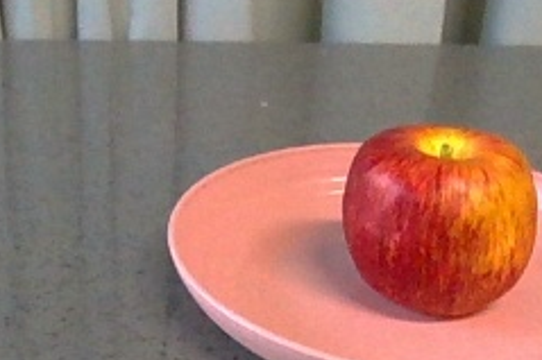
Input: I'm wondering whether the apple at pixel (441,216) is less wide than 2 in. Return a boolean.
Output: false
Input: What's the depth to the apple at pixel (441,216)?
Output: 31.0 cm
